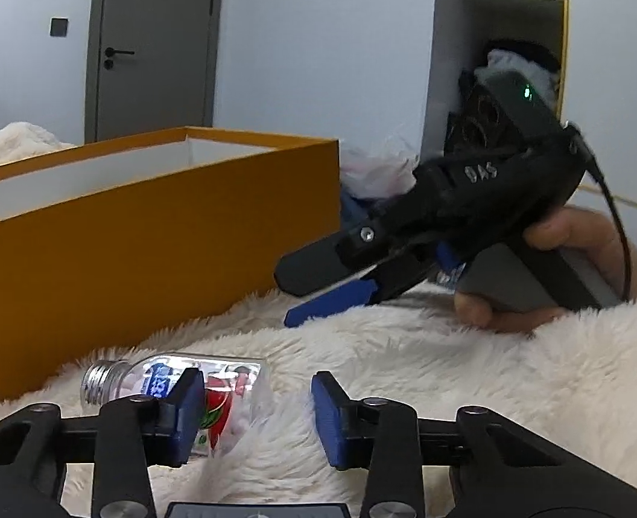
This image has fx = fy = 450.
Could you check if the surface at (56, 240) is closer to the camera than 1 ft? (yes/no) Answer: yes
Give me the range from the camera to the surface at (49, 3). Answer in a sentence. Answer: In camera coordinates, the surface at (49, 3) has a depth of 5.5 ft.
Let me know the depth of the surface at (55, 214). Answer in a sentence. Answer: From where the picture was taken, the surface at (55, 214) is about 0.7 ft away.
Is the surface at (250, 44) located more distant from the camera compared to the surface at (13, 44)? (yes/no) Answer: yes
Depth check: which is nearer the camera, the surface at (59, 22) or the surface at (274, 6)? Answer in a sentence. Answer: Of the surface at (59, 22) and the surface at (274, 6), nearest the camera position is the surface at (59, 22).
